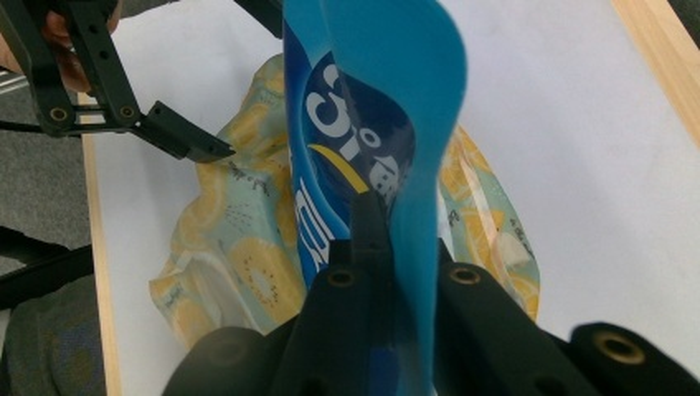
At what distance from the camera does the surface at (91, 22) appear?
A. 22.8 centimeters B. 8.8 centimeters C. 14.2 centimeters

C

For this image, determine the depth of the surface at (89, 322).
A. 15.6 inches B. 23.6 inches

A

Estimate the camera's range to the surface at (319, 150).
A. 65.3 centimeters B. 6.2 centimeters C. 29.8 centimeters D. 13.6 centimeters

D

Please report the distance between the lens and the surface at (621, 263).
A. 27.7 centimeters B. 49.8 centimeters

A

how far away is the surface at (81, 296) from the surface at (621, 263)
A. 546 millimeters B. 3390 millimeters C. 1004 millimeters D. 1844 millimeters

A

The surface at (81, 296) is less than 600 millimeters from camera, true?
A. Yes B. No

A

